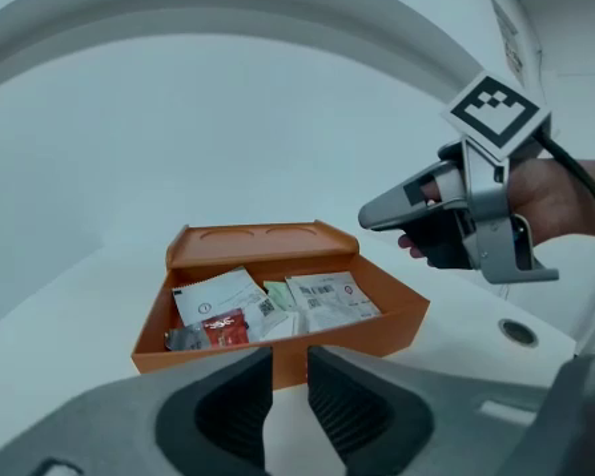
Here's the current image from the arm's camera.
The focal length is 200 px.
Q1. Range to the spot at (405, 137)?
A1. 601 mm

Q2. How far back from the lens is the spot at (403, 125)?
A2. 588 mm

Q3. Camera-to-spot at (171, 133) range?
A3. 400 mm

